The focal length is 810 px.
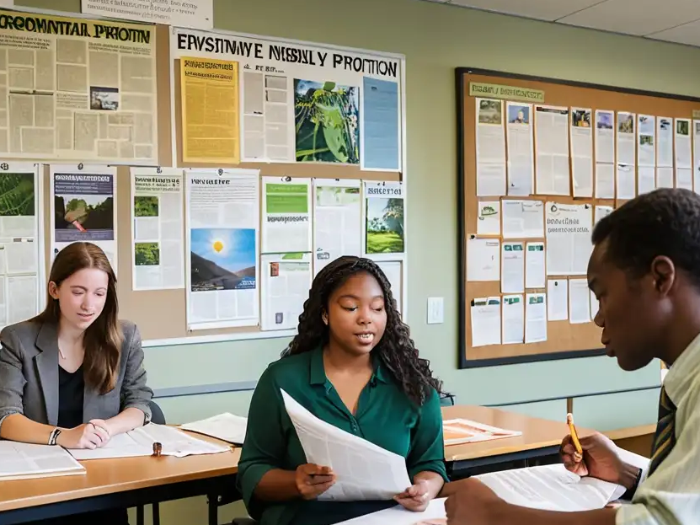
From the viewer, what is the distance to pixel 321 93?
3.76m

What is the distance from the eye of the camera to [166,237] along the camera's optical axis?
11.1 ft

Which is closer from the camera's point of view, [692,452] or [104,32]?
[692,452]

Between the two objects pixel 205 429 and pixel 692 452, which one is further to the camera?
pixel 205 429

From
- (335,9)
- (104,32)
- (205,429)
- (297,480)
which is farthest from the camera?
(335,9)

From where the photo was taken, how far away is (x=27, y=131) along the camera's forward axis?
307 centimetres

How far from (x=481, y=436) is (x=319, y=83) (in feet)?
6.09

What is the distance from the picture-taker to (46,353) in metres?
2.58

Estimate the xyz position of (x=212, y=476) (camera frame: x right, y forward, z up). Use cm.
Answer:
(-37, 218, -57)

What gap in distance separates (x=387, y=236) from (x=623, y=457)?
244cm

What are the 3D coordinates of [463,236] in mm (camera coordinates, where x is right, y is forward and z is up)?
(587, 4215, 136)

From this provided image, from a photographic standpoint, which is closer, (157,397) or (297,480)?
(297,480)

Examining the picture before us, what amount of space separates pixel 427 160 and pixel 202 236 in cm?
128

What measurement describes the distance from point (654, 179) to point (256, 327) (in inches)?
107

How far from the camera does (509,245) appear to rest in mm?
4390

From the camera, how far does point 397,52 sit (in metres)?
4.01

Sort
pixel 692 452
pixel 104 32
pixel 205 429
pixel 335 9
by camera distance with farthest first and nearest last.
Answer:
pixel 335 9
pixel 104 32
pixel 205 429
pixel 692 452

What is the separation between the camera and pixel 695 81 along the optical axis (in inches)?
203

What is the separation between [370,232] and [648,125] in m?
2.05

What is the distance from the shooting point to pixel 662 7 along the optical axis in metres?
4.31

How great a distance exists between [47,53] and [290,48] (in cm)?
109

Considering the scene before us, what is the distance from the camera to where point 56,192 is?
3.13 metres

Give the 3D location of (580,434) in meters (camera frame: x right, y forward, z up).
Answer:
(0.77, 2.75, -0.57)
